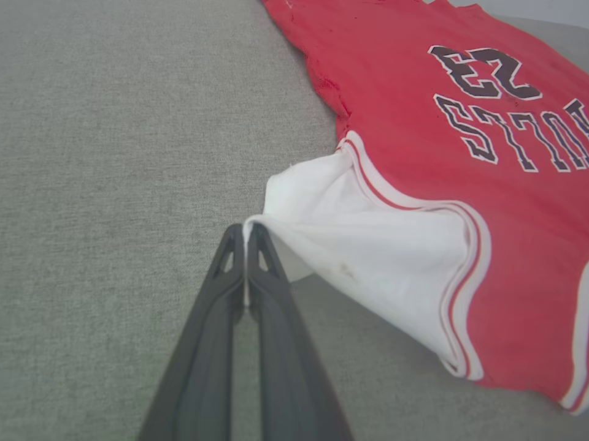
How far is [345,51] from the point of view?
0.272 m

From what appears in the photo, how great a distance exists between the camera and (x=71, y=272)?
13.3 centimetres

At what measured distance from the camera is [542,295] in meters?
0.171

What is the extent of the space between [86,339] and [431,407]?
6.35 inches

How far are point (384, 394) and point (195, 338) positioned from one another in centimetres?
11.8

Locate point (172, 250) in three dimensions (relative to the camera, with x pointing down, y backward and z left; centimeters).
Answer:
(1.5, -14.8, 6.3)

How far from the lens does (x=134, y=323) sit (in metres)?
0.130

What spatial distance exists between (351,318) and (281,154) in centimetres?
10.5

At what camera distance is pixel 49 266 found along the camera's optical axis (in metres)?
0.131

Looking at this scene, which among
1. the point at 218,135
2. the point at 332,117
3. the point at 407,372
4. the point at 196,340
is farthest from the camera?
the point at 332,117

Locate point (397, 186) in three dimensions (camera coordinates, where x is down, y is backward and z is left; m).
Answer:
(-0.021, -0.193, -0.063)

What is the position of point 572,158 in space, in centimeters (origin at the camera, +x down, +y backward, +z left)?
(-4.9, -24.7, -21.6)

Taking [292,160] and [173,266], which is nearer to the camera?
[173,266]

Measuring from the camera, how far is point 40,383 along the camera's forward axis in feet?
0.369

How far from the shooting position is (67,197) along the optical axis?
0.149 m

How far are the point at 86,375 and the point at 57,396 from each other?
0.013 m

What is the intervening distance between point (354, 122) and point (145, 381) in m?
0.193

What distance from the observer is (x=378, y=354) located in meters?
0.152

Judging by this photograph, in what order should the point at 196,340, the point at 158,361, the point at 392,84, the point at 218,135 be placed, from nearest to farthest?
the point at 196,340
the point at 158,361
the point at 218,135
the point at 392,84

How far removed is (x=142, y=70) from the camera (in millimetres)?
214

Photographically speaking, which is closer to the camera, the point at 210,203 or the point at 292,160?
the point at 210,203

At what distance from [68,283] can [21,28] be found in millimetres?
269

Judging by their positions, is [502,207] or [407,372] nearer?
[407,372]
